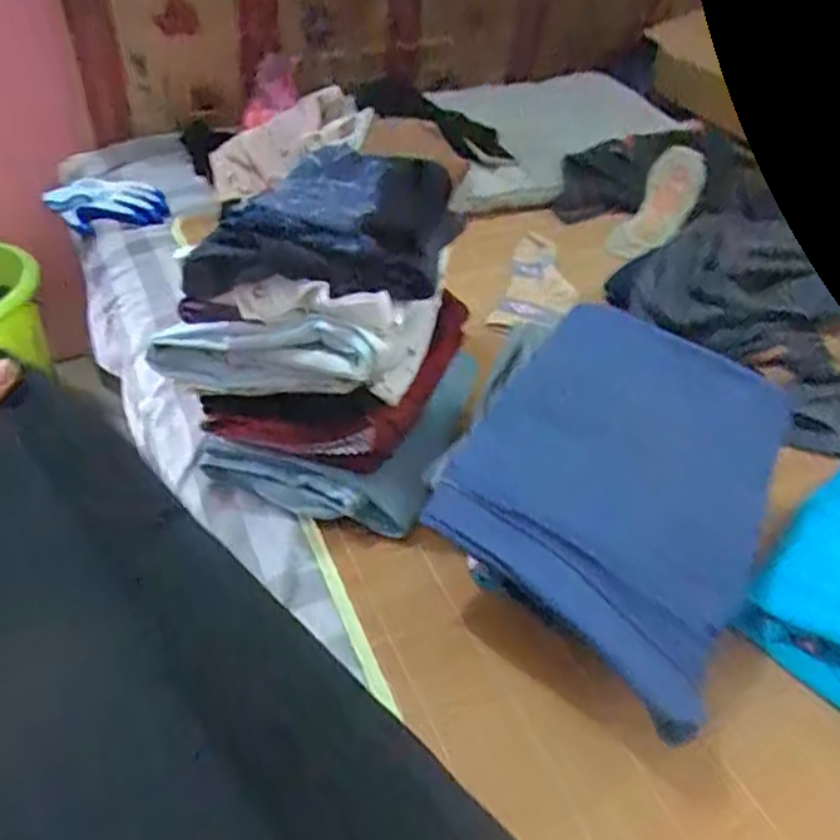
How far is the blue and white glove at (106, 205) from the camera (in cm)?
109.4
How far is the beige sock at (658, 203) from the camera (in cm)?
111.0
